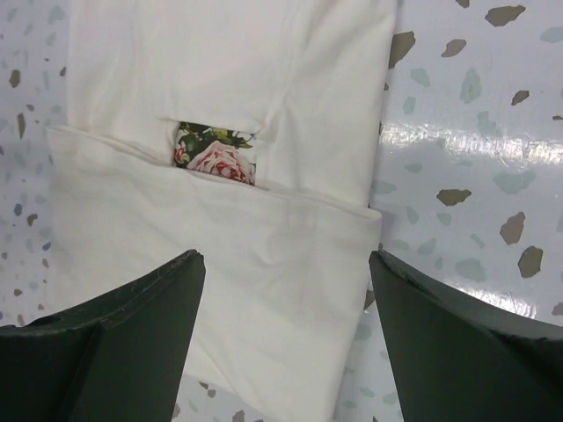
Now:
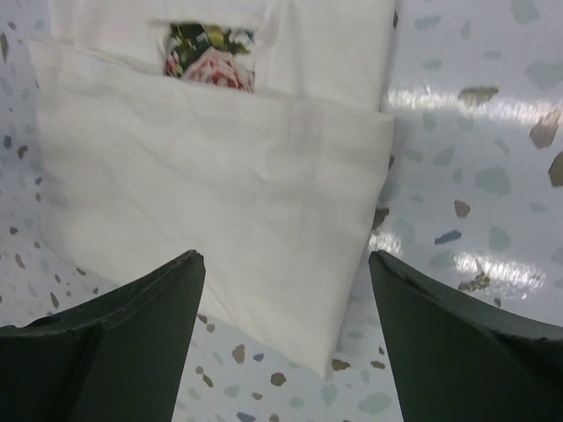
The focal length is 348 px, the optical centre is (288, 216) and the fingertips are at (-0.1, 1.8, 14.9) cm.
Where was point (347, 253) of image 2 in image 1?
[340, 331]
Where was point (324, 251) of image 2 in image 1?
[319, 328]
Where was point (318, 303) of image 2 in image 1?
[315, 377]
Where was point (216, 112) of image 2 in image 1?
[220, 201]
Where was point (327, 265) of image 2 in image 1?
[323, 342]
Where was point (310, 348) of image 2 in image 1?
[308, 416]
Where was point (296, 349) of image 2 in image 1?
[294, 417]
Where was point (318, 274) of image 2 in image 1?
[315, 350]
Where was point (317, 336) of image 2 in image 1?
[314, 405]
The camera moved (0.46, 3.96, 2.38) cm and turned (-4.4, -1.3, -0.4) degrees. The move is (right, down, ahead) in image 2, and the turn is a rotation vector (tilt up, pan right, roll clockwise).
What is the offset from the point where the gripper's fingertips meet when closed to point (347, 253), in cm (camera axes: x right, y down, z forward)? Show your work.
Match in image 1: (340, 331)
Lens distortion: small
Corrected for the turn = (340, 331) rotated by (4.4, 1.3, 0.4) degrees = (346, 303)
Shift in y = 303 - 253 = 50 px
Pixels from centre = 303 - 216 = 87 px
Depth = (focal length · move down - pixels from centre · move ahead) / shift = (348 · 3.96 - 87 · 2.38) / 50 = (1378.08 - 207.06) / 50 = 1171.02 / 50 = 23.4 cm
Right of the camera = (x - centre x) · depth / focal length = (347 - 288) · 23.4 / 348 = 4.0 cm
Down from the camera = (y - centre y) · depth / focal length = (253 - 216) · 23.4 / 348 = 2.5 cm
From the fingertips = (right, down, depth) - fingertips = (4.0, 2.5, 23.4) - (-0.1, 1.8, 14.9) = (4.1, 0.7, 8.5) cm
Would the fingertips close on that exact spot? no
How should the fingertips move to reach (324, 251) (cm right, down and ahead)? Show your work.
Match in image 1: (319, 328)
Lens distortion: small
Corrected for the turn = (319, 328) rotated by (4.4, 1.3, 0.4) degrees = (326, 300)
Shift in y = 300 - 251 = 49 px
Pixels from centre = 300 - 216 = 84 px
Depth = (focal length · move down - pixels from centre · move ahead) / shift = (348 · 3.96 - 84 · 2.38) / 49 = (1378.08 - 199.92) / 49 = 1178.16 / 49 = 24.0 cm
Right of the camera = (x - centre x) · depth / focal length = (324 - 288) · 24.0 / 348 = 2.5 cm
Down from the camera = (y - centre y) · depth / focal length = (251 - 216) · 24.0 / 348 = 2.4 cm
From the fingertips = (right, down, depth) - fingertips = (2.5, 2.4, 24.0) - (-0.1, 1.8, 14.9) = (2.6, 0.6, 9.1) cm
Would the fingertips close on that exact spot? no
